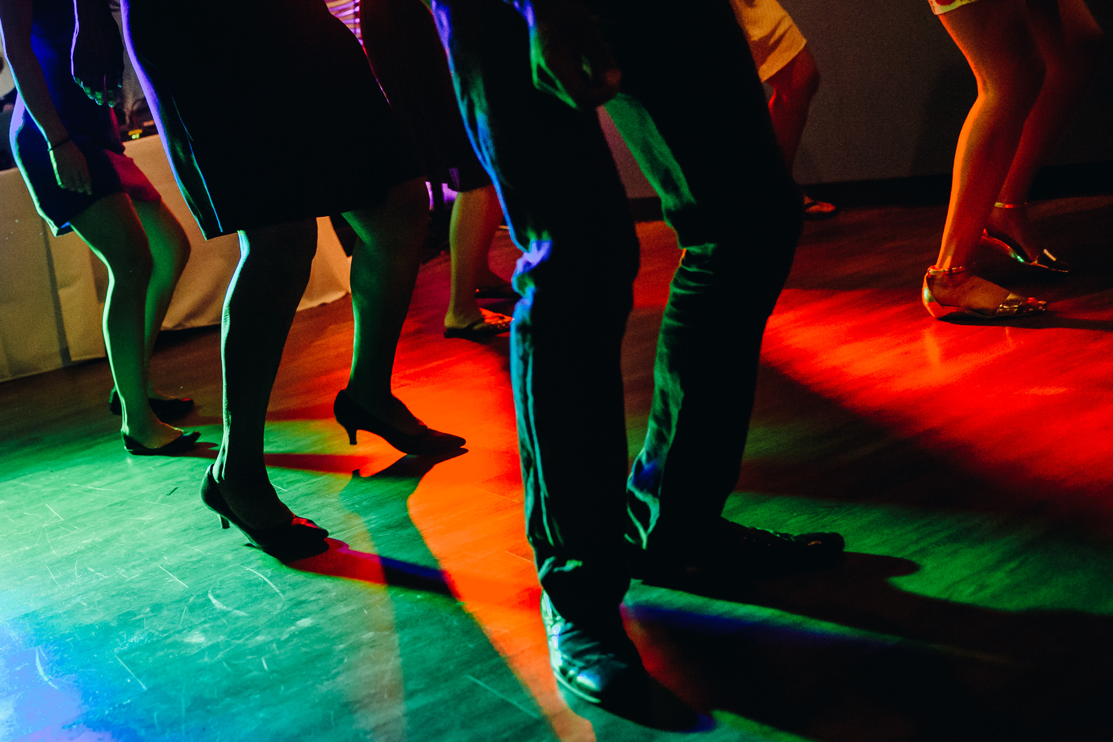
[request] In terms of depth, which comes first from the camera: the gold strappy sandal at 1000,313 or the black dress shoe at 739,554?
[reply] black dress shoe
[request] So how far away from us is the black high heel shoe at 389,431 in this picture, in feet? Round it. Digits only.
[reply] 7
[request] Is the gold strappy sandal at 1000,313's width under 0.2ft? True or false?
[reply] false
